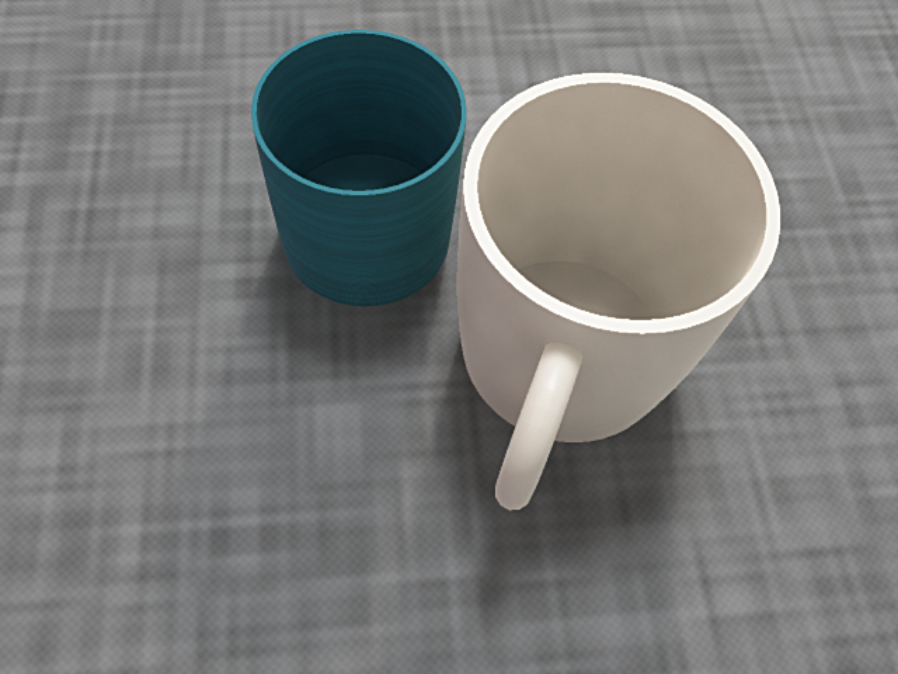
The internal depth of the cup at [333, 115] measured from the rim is 5.7 centimetres.
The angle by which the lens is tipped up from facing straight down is 28 deg.
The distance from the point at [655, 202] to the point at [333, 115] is 11.3 centimetres.
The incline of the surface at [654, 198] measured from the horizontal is 87 deg.
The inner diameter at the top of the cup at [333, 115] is 6.1 centimetres.
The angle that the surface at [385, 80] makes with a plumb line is 1 deg.
